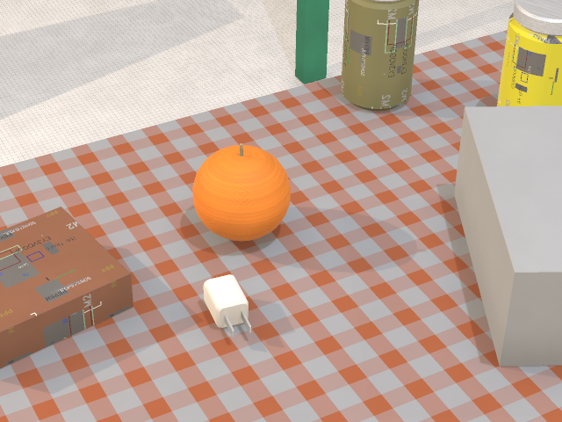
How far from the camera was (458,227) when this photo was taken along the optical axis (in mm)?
998

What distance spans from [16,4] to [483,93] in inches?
71.14

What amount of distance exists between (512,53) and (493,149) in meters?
0.15

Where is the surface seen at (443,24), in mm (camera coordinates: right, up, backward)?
(355, 407, -2711)

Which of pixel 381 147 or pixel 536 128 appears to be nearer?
pixel 536 128

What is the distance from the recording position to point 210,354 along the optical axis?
0.88 metres

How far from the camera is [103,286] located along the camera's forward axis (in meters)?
0.88

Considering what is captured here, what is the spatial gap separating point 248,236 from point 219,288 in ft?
0.23

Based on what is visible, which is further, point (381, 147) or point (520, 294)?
point (381, 147)

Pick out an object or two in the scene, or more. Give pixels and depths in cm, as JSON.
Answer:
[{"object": "plug", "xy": [226, 302], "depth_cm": 88.6}]

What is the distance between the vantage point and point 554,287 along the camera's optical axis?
2.714ft

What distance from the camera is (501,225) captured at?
0.86 metres

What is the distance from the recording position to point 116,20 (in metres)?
2.70

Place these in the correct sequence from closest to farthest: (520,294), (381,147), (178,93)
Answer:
(520,294), (381,147), (178,93)

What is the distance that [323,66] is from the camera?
249.4 centimetres

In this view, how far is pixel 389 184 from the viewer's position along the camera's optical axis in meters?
1.04

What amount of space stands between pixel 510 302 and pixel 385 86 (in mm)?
335

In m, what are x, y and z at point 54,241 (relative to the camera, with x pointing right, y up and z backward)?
(-0.168, -0.022, -0.922)
